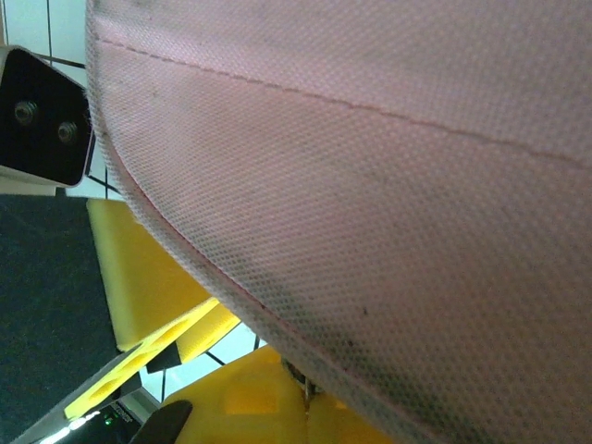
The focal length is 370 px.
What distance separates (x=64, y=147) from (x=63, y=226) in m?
0.092

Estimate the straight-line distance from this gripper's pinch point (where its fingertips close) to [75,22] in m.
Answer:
0.367

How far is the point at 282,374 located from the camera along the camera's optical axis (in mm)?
72

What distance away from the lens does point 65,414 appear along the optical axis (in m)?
0.083

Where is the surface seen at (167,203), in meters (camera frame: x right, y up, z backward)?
(-0.026, 0.005, -0.073)

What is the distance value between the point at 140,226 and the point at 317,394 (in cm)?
5.3

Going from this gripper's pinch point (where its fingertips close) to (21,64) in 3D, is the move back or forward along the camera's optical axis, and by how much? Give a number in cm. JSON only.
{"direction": "forward", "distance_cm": 3.7}

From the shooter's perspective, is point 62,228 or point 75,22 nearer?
point 62,228

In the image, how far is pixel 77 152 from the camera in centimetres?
15.7

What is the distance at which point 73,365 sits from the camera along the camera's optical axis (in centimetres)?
7.3

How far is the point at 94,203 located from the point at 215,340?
3.58 inches

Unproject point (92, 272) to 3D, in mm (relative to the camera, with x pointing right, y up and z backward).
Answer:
(-43, -10, -77)

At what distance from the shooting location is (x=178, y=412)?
0.199 ft

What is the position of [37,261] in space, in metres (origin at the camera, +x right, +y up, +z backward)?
(-0.054, -0.007, -0.075)

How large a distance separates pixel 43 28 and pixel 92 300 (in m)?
0.400

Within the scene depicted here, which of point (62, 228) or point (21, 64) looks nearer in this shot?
point (62, 228)

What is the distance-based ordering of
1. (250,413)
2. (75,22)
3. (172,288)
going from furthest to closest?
(75,22) > (172,288) > (250,413)

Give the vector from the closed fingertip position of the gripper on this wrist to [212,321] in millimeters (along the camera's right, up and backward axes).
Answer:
(-35, -3, -52)

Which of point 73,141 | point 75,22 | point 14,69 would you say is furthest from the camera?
point 75,22

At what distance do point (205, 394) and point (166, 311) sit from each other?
0.023 meters

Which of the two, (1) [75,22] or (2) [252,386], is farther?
(1) [75,22]

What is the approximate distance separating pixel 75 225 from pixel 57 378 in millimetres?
31

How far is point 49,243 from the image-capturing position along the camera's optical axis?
7.7cm

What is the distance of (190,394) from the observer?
66 millimetres

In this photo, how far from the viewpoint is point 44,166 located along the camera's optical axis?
0.143m

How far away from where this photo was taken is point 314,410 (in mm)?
61
